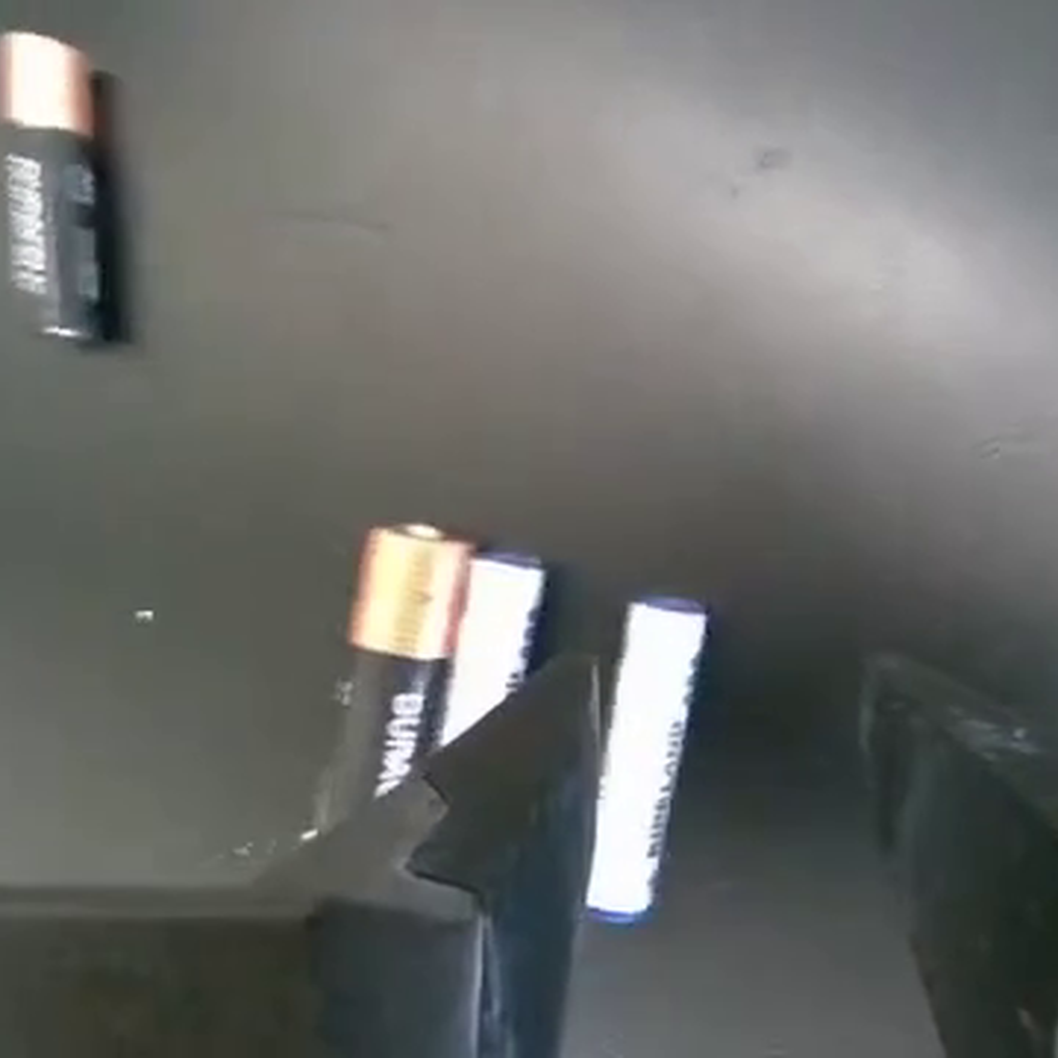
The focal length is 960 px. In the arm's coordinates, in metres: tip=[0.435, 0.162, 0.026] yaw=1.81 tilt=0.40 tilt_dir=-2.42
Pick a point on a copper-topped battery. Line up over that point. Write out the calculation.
Copper-topped battery: pixel (418, 562)
Where the gripper would land: (732, 671)
Gap right in the picture: about -0.039 m
Gap up in the picture: about 0.015 m
Picture right, in the arm's axes = (cos(yaw), sin(yaw)) = (cos(1.81), sin(1.81)) = (-0.237, 0.972)
Picture up, in the arm's axes = (-sin(yaw), cos(yaw)) = (-0.972, -0.237)
Move = gap right * picture right + gap up * picture up = -0.039 * (-0.237, 0.972) + 0.015 * (-0.972, -0.237) = (-0.005, -0.041) m
New position = tip + move = (0.435, 0.162) + (-0.005, -0.041) = (0.430, 0.121) m
Length of the move = sqrt((-0.005)^2 + (-0.041)^2) = 0.041 m
Lined up to begin with (within 0.02 m)? 0.041 >= 0.02, so no
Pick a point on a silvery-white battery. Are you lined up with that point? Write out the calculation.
Silvery-white battery: pixel (665, 627)
Where the gripper would land: (732, 671)
Gap right in the picture: about -0.008 m
Gap up in the picture: about 0.006 m
Picture right, in the arm's axes = (cos(yaw), sin(yaw)) = (cos(1.81), sin(1.81)) = (-0.237, 0.972)
Picture up, in the arm's axes = (-sin(yaw), cos(yaw)) = (-0.972, -0.237)
Move = gap right * picture right + gap up * picture up = -0.008 * (-0.237, 0.972) + 0.006 * (-0.972, -0.237) = (-0.004, -0.009) m
New position = tip + move = (0.435, 0.162) + (-0.004, -0.009) = (0.431, 0.153) m
Length of the move = sqrt((-0.004)^2 + (-0.009)^2) = 0.010 m
Lined up (within 0.02 m)? 0.010 < 0.02, so yes
